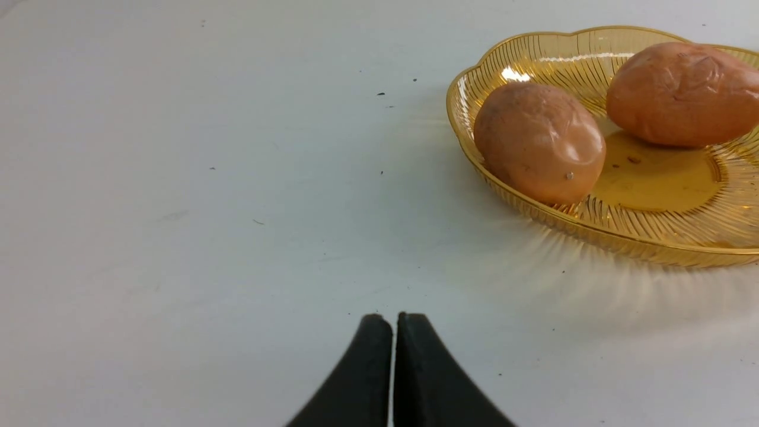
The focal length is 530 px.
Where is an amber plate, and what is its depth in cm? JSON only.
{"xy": [667, 211], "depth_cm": 31.7}
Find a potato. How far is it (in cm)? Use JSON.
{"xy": [683, 89], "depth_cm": 30.5}
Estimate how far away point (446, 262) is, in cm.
29.4
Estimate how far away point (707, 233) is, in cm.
30.1
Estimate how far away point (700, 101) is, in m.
0.304
